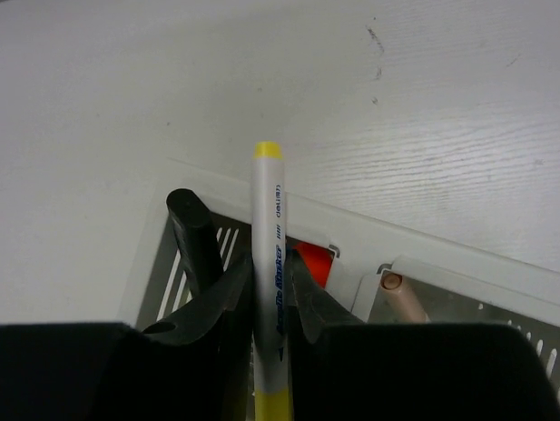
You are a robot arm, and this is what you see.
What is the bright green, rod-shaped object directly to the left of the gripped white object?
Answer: The rod-shaped object to the left of the gripped white object is black, not bright green.
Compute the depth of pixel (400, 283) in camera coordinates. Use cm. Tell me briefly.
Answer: Close to 13.3 cm.
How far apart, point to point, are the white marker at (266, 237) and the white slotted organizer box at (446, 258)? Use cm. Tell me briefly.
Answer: Around 6.5 cm, point to point.
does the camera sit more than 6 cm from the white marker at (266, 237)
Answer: Yes.
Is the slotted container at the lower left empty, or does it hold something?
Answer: It holds something.
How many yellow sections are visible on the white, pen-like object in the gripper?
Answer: Two yellow sections are visible.
